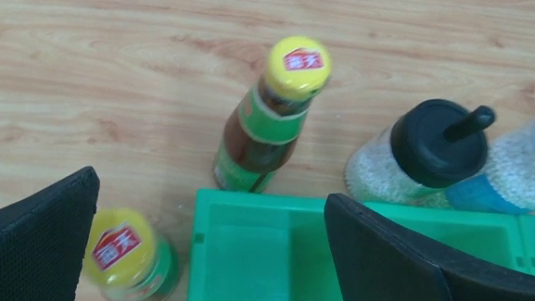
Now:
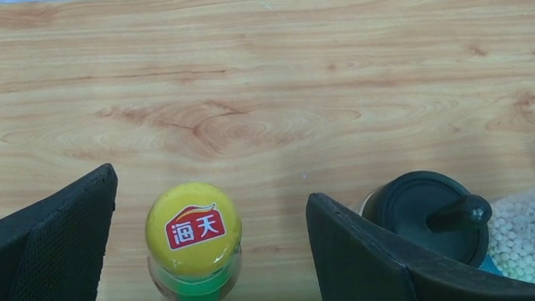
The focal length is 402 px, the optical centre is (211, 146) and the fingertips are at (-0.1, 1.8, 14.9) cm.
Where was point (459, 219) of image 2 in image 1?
[470, 122]
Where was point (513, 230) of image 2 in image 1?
[507, 155]
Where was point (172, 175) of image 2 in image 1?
[230, 97]
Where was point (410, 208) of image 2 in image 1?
[431, 126]
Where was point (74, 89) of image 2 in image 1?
[154, 15]
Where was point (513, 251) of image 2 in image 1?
[505, 169]
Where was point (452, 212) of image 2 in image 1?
[464, 120]
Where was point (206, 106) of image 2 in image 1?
[264, 48]
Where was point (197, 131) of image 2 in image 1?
[254, 66]
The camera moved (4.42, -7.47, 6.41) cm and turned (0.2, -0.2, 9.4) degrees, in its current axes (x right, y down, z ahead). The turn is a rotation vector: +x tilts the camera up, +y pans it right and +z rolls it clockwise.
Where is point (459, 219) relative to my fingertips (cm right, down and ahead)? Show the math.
In image 1: (470, 122)
Lens distortion: small
Corrected for the turn = (470, 122) rotated by (-0.2, 0.2, -9.4) degrees = (465, 81)
Shift in y = 81 − 219 = -138 px
Pixels from centre = 81 − 146 = -65 px
Depth = (focal length × move down − pixels from centre × move ahead) ÷ shift = (402 × (-7.47) − (-65) × 6.41) ÷ (-138) = (-3002.94 − (-416.65)) ÷ (-138) = -2586.29 ÷ (-138) = 18.7 cm
Right of the camera ≈ 11.7 cm
Down from the camera ≈ 3.4 cm
From the fingertips = (right, down, depth) − fingertips = (11.7, 3.4, 18.7) − (-0.1, 1.8, 14.9) = (11.8, 1.6, 3.8) cm
Between the fingers? no
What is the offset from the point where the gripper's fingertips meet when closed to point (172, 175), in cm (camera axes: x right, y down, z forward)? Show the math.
In image 1: (230, 97)
Lens distortion: small
Corrected for the turn = (230, 97) rotated by (-0.2, 0.2, -9.4) degrees = (223, 96)
Shift in y = 96 − 175 = -79 px
Pixels from centre = 96 − 146 = -50 px
Depth = (focal length × move down − pixels from centre × move ahead) ÷ shift = (402 × (-7.47) − (-50) × 6.41) ÷ (-79) = (-3002.94 − (-320.5)) ÷ (-79) = -2682.44 ÷ (-79) = 34.0 cm
Right of the camera = (x − centre x) × depth ÷ focal length = (172 − 211) × 34.0 ÷ 402 = -3.3 cm
Down from the camera = (y − centre y) × depth ÷ focal length = (175 − 146) × 34.0 ÷ 402 = 2.5 cm
From the fingertips = (right, down, depth) − fingertips = (-3.3, 2.5, 34.0) − (-0.1, 1.8, 14.9) = (-3.2, 0.7, 19.1) cm
Between the fingers? no
